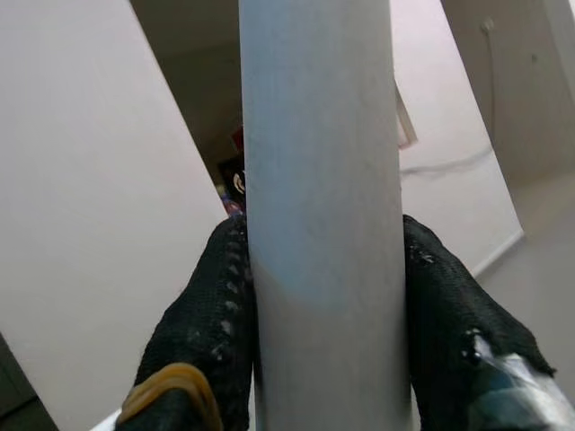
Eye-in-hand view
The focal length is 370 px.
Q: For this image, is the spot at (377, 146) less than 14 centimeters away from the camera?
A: yes
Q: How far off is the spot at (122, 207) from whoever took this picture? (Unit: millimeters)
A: 803 millimeters
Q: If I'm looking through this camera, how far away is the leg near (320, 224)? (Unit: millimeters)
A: 68 millimeters
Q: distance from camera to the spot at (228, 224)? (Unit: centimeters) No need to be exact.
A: 9 centimeters
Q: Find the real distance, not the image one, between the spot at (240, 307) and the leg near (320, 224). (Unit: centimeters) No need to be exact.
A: 2 centimeters
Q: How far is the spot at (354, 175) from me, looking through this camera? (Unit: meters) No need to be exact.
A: 0.07 meters
